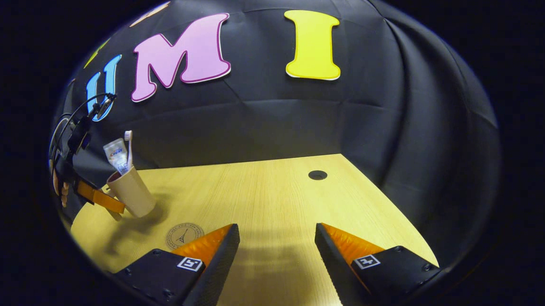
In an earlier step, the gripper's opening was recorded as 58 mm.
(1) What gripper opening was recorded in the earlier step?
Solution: 58 mm
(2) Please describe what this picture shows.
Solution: A wide-angle view shows a two-jawed gripper over a light wooden table, with a cup at the left and colourful letters on a dark cloth backdrop.
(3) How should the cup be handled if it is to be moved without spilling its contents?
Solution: Grip its sides gently and keep it upright.
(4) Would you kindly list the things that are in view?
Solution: In view are a wooden table, a cup holding a toothbrush and a tube, colourful letters, a dark cloth, gripper jaws, and another black and orange device at the left.
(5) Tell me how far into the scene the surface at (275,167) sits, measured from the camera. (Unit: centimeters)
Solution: The camera is 46.6 cm from the surface at (275,167).
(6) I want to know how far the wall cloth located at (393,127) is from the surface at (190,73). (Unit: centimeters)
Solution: I get 70.2 cm.
